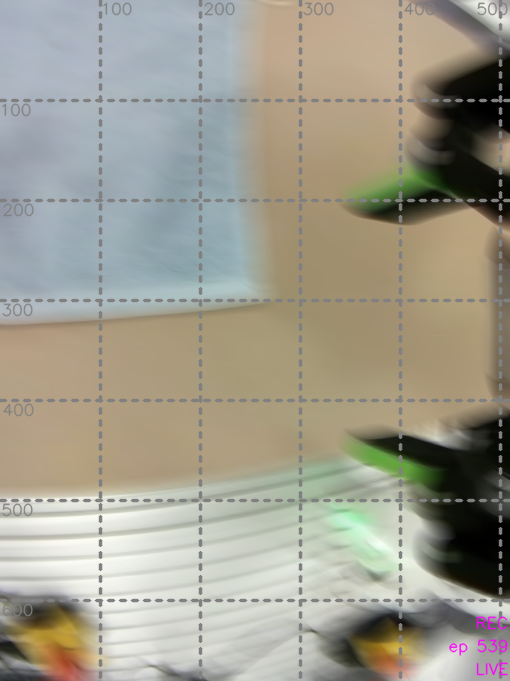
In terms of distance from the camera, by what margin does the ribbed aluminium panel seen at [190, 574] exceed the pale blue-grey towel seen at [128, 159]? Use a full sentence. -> How much farther the ribbed aluminium panel seen at [190, 574] is than the pale blue-grey towel seen at [128, 159] from the camera: 0.164 m.
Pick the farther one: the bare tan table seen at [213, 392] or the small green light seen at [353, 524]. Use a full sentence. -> Between the bare tan table seen at [213, 392] and the small green light seen at [353, 524], the more distant from the lens is the small green light.
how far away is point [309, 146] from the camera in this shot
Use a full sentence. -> Point [309, 146] appears at a camera distance of 0.306 m.
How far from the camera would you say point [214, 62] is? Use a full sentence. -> The depth of point [214, 62] is 0.271 m.
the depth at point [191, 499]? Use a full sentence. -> Seen from the camera, point [191, 499] lies at a depth of 0.412 m.
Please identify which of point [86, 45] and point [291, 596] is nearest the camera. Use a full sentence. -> Between point [86, 45] and point [291, 596], the lens is nearest to point [86, 45].
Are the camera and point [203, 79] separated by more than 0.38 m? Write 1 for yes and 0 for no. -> 0
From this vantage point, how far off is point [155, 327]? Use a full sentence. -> The distance from the camera to point [155, 327] is 0.263 m.
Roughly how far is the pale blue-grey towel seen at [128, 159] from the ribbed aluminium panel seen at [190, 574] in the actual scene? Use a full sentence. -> The vector from the pale blue-grey towel seen at [128, 159] to the ribbed aluminium panel seen at [190, 574] has a length of 0.455 m.
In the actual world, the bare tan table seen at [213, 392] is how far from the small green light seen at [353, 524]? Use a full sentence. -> From the bare tan table seen at [213, 392] to the small green light seen at [353, 524] it is 0.340 m.
